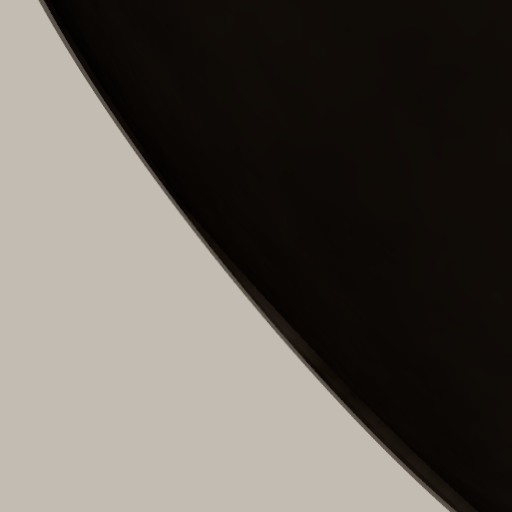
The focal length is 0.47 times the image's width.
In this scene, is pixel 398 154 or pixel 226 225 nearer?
pixel 398 154

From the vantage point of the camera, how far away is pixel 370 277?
0.188m

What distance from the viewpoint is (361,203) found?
0.449 ft

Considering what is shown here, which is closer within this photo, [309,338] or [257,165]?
[257,165]

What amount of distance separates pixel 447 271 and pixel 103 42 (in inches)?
31.34

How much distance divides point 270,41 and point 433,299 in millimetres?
184

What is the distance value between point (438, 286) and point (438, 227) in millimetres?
46

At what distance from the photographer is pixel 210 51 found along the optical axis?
0.442 ft

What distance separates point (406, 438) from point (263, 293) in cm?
105.8

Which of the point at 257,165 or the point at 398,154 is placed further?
the point at 257,165

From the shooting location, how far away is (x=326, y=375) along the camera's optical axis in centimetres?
110.1

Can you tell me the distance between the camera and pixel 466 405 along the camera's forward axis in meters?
0.141

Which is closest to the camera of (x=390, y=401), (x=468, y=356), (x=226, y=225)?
(x=468, y=356)

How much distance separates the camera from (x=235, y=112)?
7.21 inches

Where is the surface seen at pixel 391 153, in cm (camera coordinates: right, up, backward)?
(6.2, 4.7, -9.1)

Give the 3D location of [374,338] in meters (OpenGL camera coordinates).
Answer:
(0.155, -0.108, -0.274)

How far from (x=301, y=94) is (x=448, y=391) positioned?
298 mm

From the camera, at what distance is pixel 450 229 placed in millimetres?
86

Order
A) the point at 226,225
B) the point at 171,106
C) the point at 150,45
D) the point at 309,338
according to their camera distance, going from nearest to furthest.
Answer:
1. the point at 150,45
2. the point at 171,106
3. the point at 226,225
4. the point at 309,338

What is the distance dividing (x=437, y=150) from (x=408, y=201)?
3.6 cm

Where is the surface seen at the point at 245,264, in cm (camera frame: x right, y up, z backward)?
(-4.7, -3.8, -107.4)

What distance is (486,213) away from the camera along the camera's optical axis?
63 millimetres

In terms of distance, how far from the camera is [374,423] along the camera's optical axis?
0.852 metres
